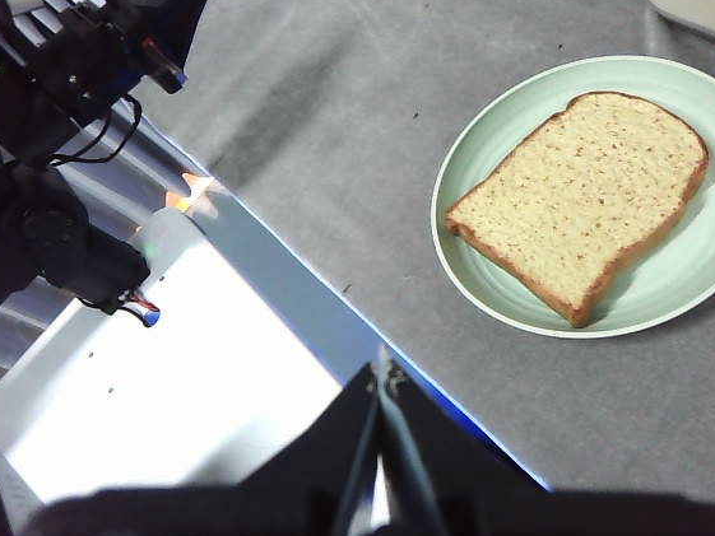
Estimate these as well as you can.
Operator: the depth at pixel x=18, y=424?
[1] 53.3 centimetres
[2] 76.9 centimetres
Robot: 1
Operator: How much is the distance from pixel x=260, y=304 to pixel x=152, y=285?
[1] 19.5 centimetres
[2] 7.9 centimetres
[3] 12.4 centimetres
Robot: 3
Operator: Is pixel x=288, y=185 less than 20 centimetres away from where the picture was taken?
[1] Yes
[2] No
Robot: 2
